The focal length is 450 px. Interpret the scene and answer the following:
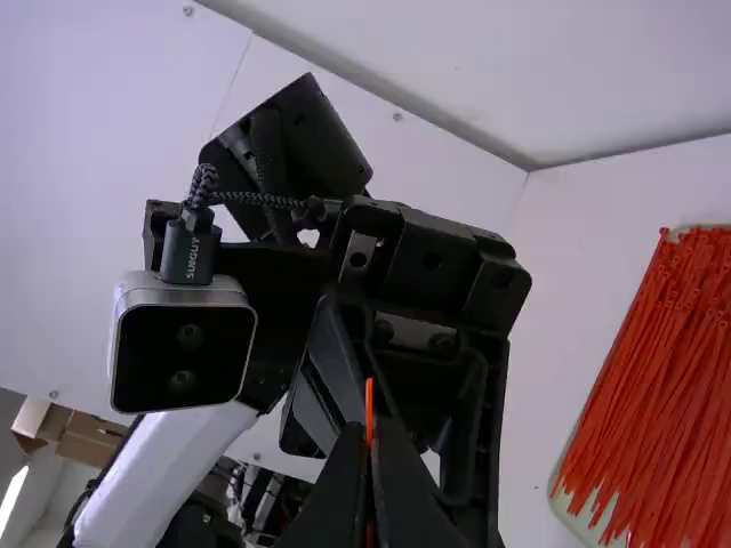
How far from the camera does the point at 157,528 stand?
30.3cm

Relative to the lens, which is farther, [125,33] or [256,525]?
[256,525]

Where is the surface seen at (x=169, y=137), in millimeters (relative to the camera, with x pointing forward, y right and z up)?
(807, -358, 257)

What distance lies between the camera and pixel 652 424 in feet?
1.511

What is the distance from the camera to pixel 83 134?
783 mm

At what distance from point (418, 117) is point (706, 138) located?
48.7 cm

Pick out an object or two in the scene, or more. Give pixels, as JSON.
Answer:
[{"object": "strap", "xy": [369, 403]}]

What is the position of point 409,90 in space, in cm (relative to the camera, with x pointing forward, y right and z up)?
(86.0, 8.2, 36.3)

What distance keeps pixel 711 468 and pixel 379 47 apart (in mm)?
726

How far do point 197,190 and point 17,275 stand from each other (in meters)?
0.871

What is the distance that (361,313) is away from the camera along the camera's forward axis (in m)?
0.140

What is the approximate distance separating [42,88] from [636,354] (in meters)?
0.996

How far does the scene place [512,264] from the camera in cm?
15.0

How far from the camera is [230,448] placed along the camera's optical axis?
90.7 centimetres

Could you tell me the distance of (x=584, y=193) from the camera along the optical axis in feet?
2.417

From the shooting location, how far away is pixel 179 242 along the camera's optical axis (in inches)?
5.39

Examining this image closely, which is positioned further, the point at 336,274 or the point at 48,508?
the point at 48,508

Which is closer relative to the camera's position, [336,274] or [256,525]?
[336,274]
